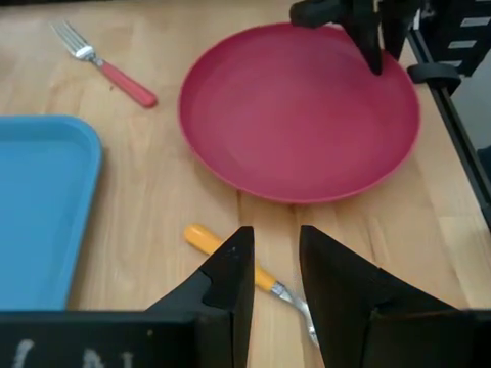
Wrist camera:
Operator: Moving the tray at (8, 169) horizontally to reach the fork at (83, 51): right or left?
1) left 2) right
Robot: 2
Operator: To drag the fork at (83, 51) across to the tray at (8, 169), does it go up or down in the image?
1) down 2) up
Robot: 1
